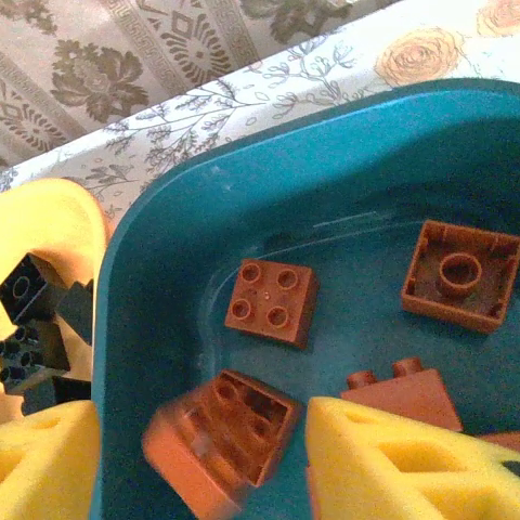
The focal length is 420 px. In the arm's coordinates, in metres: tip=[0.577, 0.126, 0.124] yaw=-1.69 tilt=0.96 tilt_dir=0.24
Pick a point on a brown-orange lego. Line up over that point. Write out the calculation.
Brown-orange lego: pixel (215, 463)
Going straight down, the gripper lands at: (294, 434)
Offset right in the image ≈ -0.023 m
Offset up in the image ≈ -0.009 m
Image right, in the arm's axes = (cos(yaw), sin(yaw)) = (cos(-1.69), sin(-1.69)) = (-0.119, -0.993)
Image up, in the arm's axes = (-sin(yaw), cos(yaw)) = (0.993, -0.119)
Move = offset right * image right + offset up * image up = -0.023 * (-0.119, -0.993) + (-0.009) * (0.993, -0.119) = (-0.006, 0.024) m
Goal = tip + move = (0.577, 0.126) + (-0.006, 0.024) = (0.571, 0.150) m
Distance to move = sqrt((-0.006)^2 + 0.024^2) = 0.025 m
Lined up to begin with (within 0.02 m)? 0.025 >= 0.02, so no
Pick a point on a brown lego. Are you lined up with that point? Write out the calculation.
Brown lego: pixel (463, 270)
Going straight down, the gripper lands at: (294, 434)
Offset right in the image ≈ 0.067 m
Offset up in the image ≈ 0.053 m
Image right, in the arm's axes = (cos(yaw), sin(yaw)) = (cos(-1.69), sin(-1.69)) = (-0.119, -0.993)
Image up, in the arm's axes = (-sin(yaw), cos(yaw)) = (0.993, -0.119)
Move = offset right * image right + offset up * image up = 0.067 * (-0.119, -0.993) + 0.053 * (0.993, -0.119) = (0.045, -0.073) m
Goal = tip + move = (0.577, 0.126) + (0.045, -0.073) = (0.622, 0.053) m
Distance to move = sqrt(0.045^2 + (-0.073)^2) = 0.086 m
Lined up (within 0.02 m)? 0.086 >= 0.02, so no
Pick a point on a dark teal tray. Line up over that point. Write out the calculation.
Dark teal tray: pixel (330, 192)
Going straight down, the gripper lands at: (294, 434)
Offset right in the image ≈ 0.028 m
Offset up in the image ≈ 0.092 m
Image right, in the arm's axes = (cos(yaw), sin(yaw)) = (cos(-1.69), sin(-1.69)) = (-0.119, -0.993)
Image up, in the arm's axes = (-sin(yaw), cos(yaw)) = (0.993, -0.119)
Move = offset right * image right + offset up * image up = 0.028 * (-0.119, -0.993) + 0.092 * (0.993, -0.119) = (0.088, -0.039) m
Goal = tip + move = (0.577, 0.126) + (0.088, -0.039) = (0.665, 0.087) m
Distance to move = sqrt(0.088^2 + (-0.039)^2) = 0.096 m
Lined up to begin with (within 0.02 m)? 0.096 >= 0.02, so no
